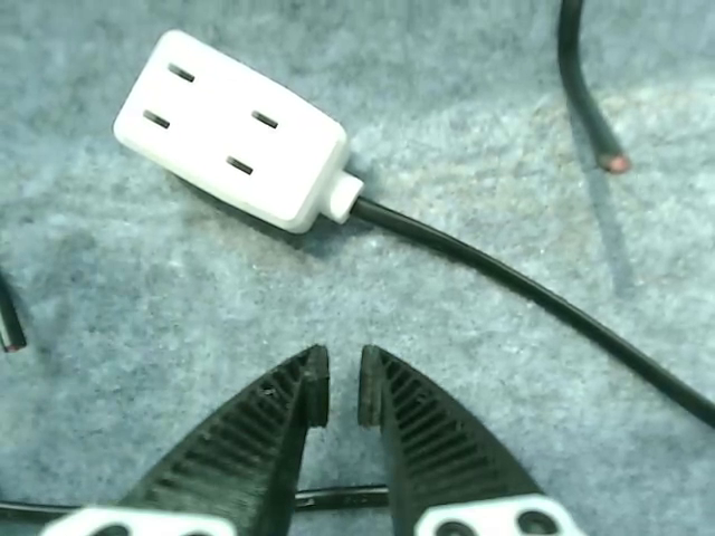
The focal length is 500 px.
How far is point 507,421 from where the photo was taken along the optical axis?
0.419ft

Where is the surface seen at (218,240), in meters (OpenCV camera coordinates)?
(-0.041, -0.008, 0.136)

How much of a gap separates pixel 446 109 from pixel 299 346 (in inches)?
2.87

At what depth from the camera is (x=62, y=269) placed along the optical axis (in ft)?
0.459

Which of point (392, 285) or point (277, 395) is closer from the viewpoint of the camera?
point (277, 395)

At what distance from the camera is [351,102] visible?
134 mm

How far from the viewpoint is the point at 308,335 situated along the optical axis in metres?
0.133

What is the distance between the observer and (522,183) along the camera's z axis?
0.424ft

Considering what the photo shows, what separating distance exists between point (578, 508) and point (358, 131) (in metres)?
0.111

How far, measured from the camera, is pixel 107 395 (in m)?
0.138

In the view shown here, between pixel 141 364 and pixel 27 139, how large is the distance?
7.2 centimetres

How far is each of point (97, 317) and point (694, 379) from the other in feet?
0.510

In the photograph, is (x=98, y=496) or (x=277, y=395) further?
(x=98, y=496)

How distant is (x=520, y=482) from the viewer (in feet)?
0.273

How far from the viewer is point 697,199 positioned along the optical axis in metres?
0.125

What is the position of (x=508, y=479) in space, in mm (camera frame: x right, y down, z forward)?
(23, 35, 84)

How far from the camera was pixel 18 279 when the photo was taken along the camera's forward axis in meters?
0.141

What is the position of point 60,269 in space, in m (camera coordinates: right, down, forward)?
(-0.086, 0.000, 0.140)

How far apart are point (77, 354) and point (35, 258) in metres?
0.030

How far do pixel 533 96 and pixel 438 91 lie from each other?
24mm
